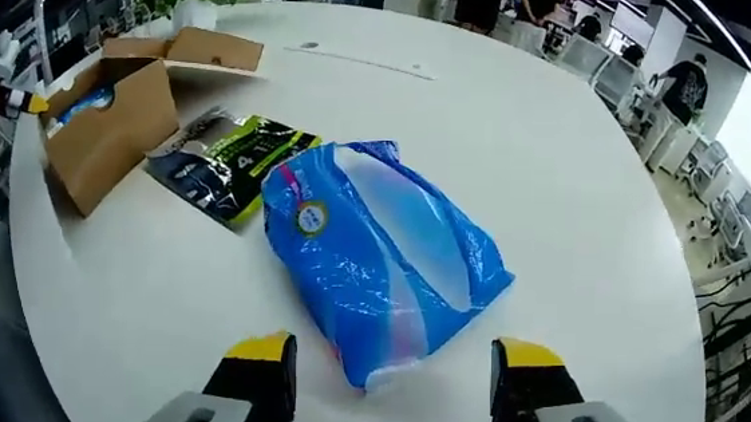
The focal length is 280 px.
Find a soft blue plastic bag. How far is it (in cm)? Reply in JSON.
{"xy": [392, 269], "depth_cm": 12.1}
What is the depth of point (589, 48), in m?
1.581
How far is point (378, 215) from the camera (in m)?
0.136
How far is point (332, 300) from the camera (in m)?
0.120
